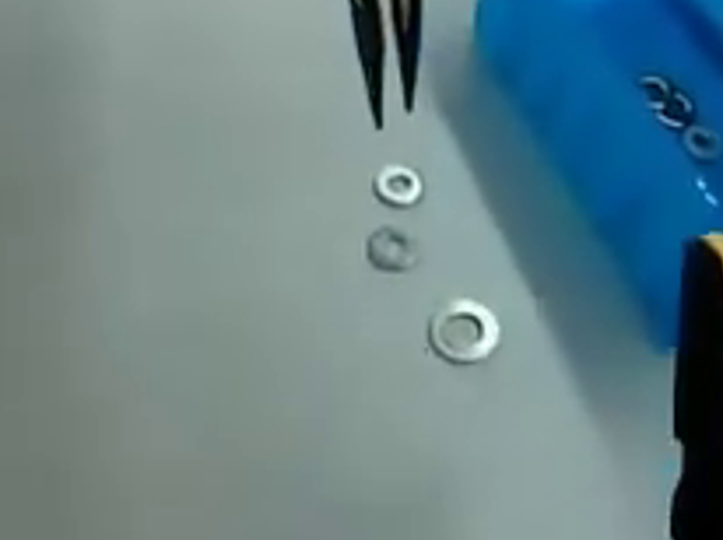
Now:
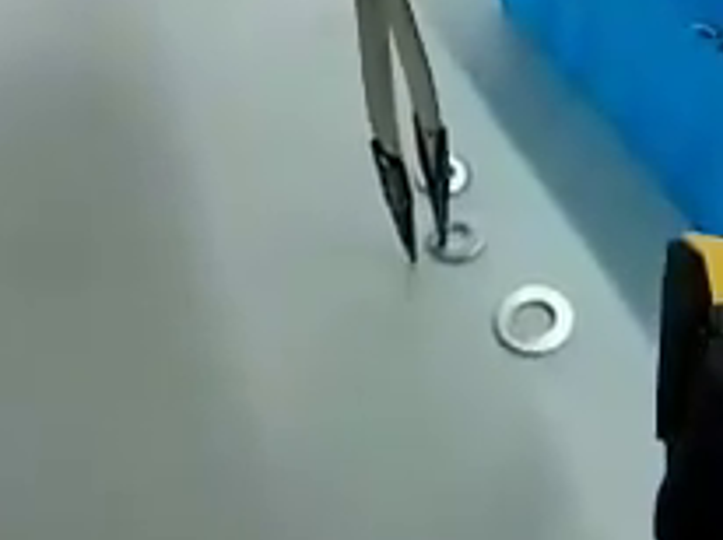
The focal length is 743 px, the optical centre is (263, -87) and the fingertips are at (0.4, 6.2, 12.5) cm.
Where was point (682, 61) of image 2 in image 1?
[630, 111]
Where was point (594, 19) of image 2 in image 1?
[556, 59]
